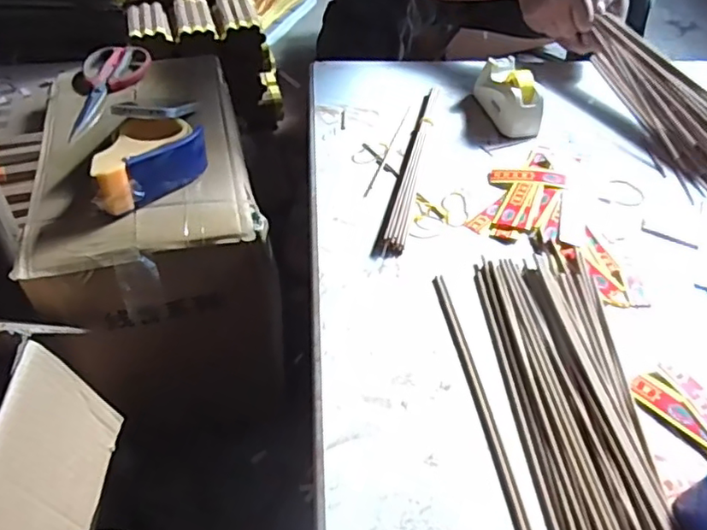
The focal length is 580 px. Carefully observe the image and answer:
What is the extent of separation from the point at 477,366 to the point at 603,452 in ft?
0.392

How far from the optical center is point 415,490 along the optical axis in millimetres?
443

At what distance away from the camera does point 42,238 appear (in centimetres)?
65.7

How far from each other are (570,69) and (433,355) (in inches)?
22.56

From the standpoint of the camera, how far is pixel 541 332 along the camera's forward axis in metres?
0.534

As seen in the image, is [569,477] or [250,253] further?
[250,253]

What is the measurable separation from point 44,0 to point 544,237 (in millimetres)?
1489

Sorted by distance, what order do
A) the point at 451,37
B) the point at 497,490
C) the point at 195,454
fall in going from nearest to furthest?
the point at 497,490 → the point at 195,454 → the point at 451,37

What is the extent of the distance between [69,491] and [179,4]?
43.18 inches

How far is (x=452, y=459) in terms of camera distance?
46.0 centimetres

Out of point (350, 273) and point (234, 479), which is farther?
point (234, 479)

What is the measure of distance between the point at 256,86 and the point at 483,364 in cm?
106.9

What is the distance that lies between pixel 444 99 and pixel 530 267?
31.9cm

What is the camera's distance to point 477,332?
54.0cm

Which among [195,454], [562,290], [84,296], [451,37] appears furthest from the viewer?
[451,37]

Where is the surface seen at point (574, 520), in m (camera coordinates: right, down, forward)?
(0.160, 0.185, 0.423)

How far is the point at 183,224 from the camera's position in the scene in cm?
67.2

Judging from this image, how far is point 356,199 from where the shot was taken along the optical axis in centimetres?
66.5

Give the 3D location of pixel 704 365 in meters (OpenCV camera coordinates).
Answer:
(0.316, 0.090, 0.525)

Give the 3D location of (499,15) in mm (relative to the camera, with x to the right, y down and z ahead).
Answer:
(302, -516, 1209)

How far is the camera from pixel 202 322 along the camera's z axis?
0.754m

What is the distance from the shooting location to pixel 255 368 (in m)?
0.850
